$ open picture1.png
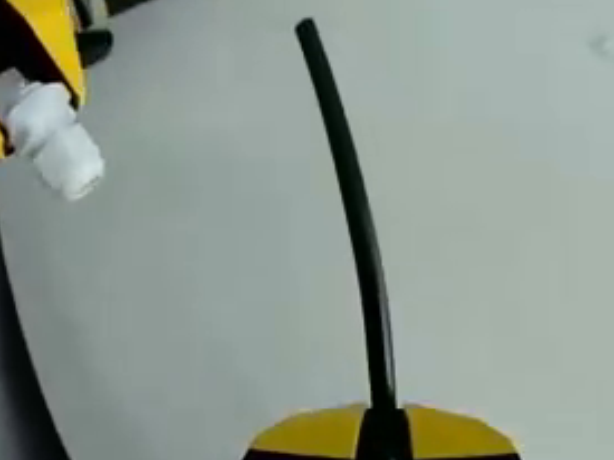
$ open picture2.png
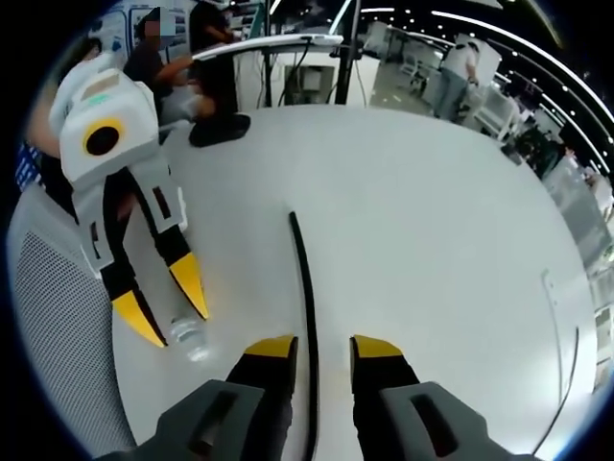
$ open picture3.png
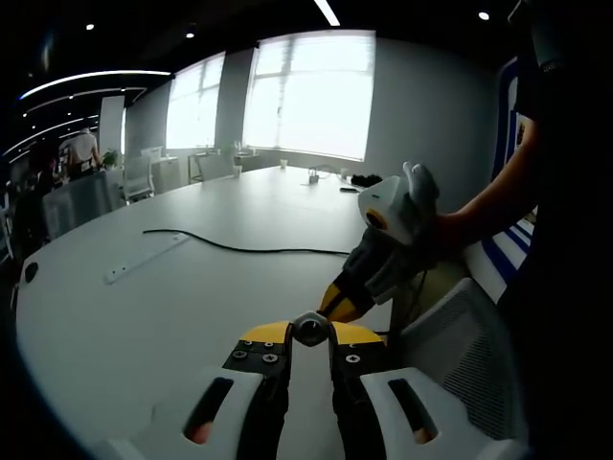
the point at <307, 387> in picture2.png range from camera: 11 cm.
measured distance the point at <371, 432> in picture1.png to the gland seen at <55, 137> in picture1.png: 11 cm.
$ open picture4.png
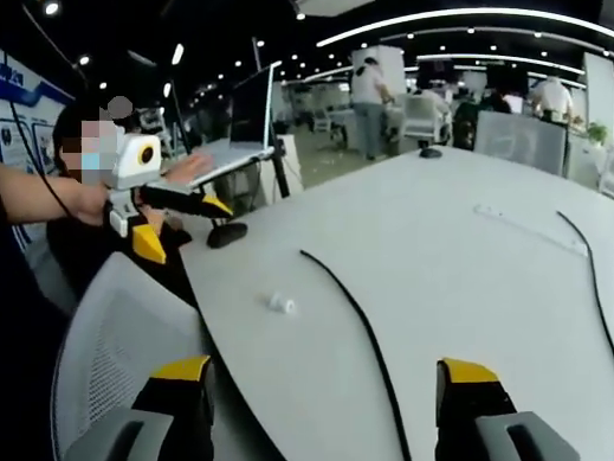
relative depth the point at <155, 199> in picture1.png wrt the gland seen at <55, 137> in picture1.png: 21 cm.
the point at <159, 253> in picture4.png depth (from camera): 23 cm.
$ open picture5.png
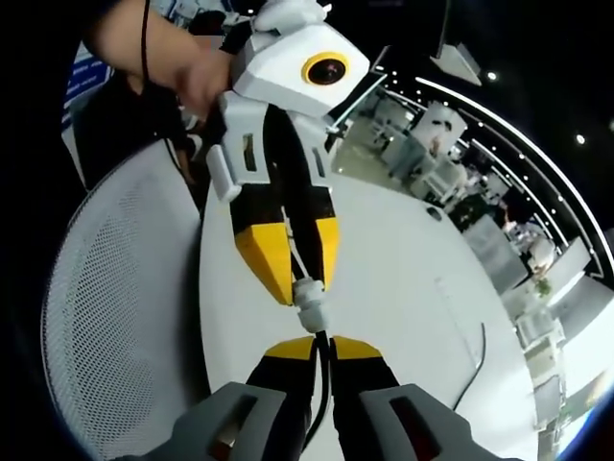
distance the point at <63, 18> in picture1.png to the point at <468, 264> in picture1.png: 24 cm.
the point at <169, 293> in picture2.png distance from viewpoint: 14 cm.
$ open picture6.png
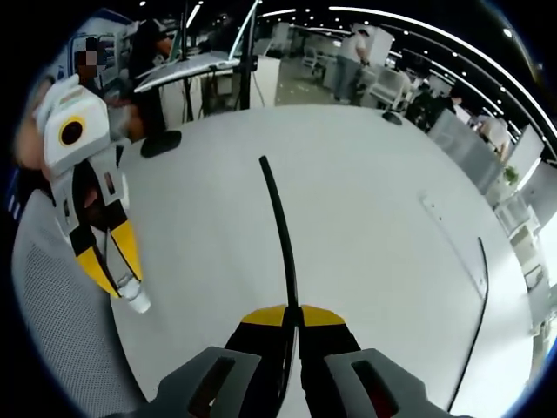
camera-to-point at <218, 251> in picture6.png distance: 21 cm.
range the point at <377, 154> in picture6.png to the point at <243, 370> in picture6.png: 48 cm.
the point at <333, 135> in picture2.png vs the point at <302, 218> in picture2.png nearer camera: The point at <302, 218> in picture2.png.
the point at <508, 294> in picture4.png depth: 27 cm.
